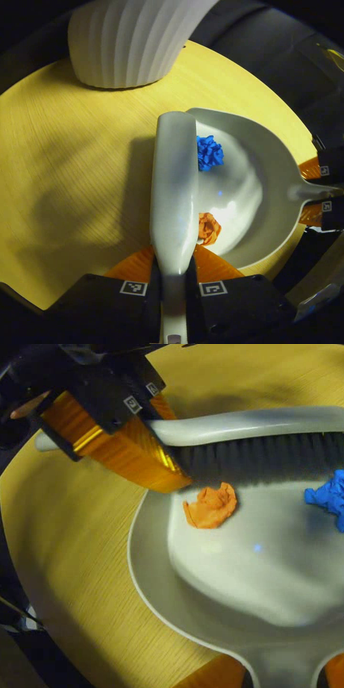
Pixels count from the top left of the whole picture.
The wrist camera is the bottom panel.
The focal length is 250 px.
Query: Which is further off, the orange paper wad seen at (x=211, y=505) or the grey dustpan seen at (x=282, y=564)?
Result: the orange paper wad
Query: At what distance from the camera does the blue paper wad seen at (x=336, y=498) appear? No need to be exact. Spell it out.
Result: fourteen centimetres
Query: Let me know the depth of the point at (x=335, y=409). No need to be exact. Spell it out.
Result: twelve centimetres
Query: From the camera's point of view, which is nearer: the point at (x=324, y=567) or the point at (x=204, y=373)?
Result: the point at (x=324, y=567)
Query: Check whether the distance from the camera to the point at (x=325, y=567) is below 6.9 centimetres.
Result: no
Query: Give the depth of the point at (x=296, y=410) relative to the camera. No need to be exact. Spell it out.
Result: thirteen centimetres
